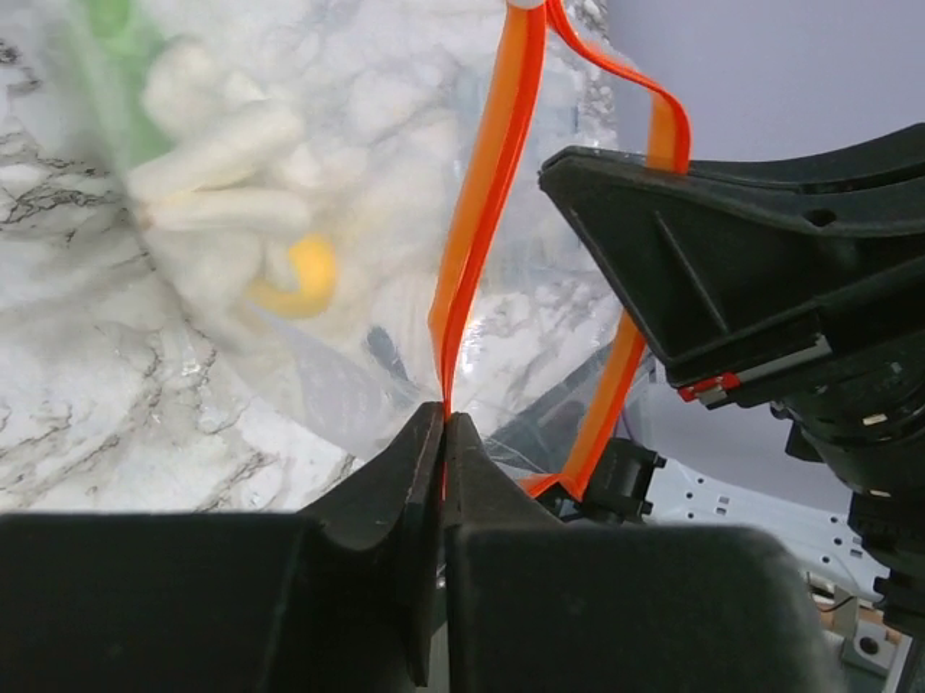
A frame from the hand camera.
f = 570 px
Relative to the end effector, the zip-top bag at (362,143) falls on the left.
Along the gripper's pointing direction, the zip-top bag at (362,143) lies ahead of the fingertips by 0.320 meters.
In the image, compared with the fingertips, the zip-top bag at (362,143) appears higher.
